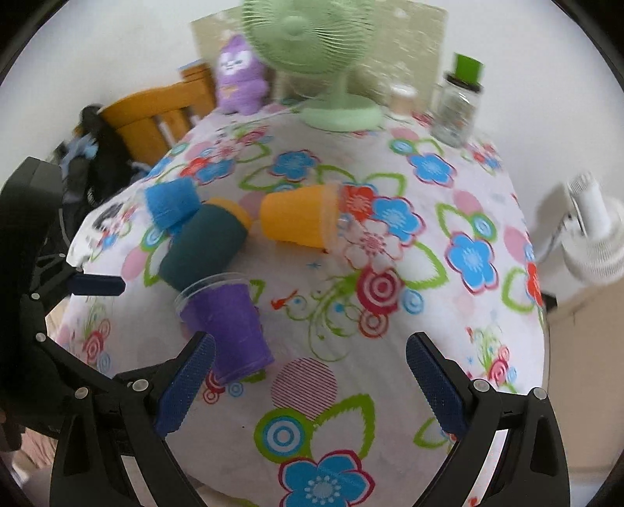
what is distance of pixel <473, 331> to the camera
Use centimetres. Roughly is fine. About 21 cm.
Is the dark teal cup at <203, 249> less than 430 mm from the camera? Yes.
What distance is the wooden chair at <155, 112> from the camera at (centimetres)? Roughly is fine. About 56 cm.
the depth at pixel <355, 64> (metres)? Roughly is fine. About 0.27 m.
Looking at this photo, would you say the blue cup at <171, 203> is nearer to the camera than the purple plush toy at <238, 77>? Yes.
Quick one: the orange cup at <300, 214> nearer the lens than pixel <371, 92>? Yes.
